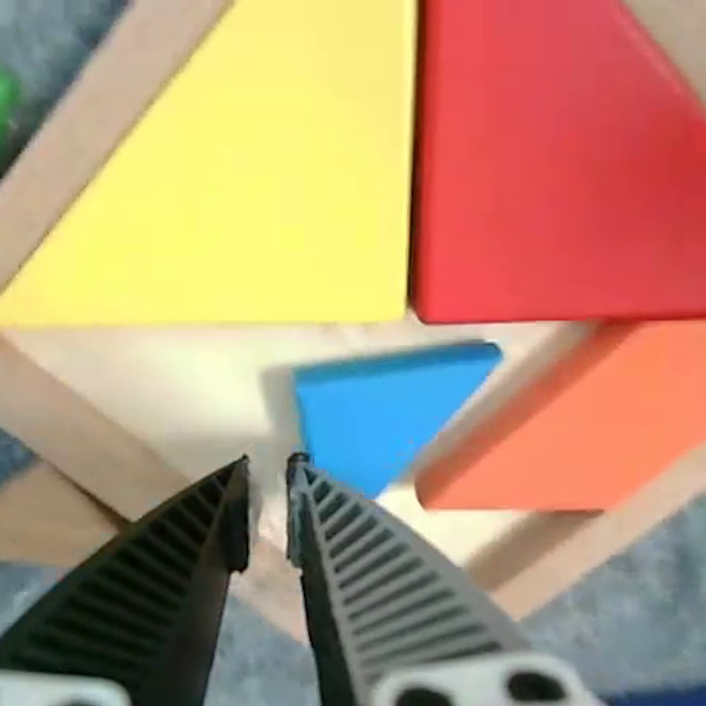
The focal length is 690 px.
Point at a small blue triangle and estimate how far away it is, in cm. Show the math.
Location: (370, 412)
Opposite edges: (395, 355), (411, 463)
Size in pixels = √((411 − 395)² + (463 − 355)²) = 109 px
Real size ≈ 1.9 cm
Depth = focal length × real size ÷ size in pixels = 690 × 1.9 ÷ 109 = 12.0 cm
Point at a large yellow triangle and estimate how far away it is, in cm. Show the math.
Location: (253, 201)
Opposite edges: (200, 47), (200, 321)
Size in pixels = 321 − 47 = 274 px
Real size ≈ 4.0 cm
Depth = focal length × real size ÷ size in pixels = 690 × 4.0 ÷ 274 = 10.1 cm
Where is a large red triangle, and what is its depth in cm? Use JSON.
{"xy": [586, 193], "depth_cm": 10.1}
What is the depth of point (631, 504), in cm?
12.4
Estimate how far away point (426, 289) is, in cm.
10.8
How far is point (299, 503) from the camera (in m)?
0.116
